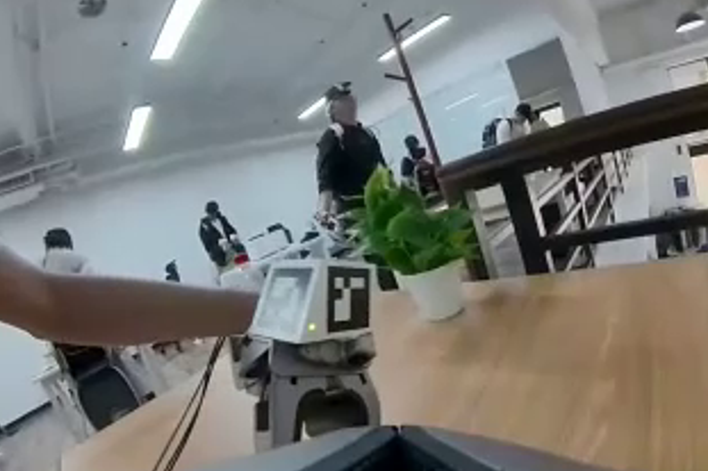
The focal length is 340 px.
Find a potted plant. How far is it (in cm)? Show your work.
Position in the image: (422, 242)
Endpoints: (374, 179), (461, 284)
Apparent size = √((461 − 374)² + (284 − 179)²) = 136 px
True size ≈ 24.6 cm
Distance = focal length × true size / apparent size = 340 × 24.6 / 136 = 61.5 cm
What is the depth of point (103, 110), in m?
3.997
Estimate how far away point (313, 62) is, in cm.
570.4
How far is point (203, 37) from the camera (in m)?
3.697
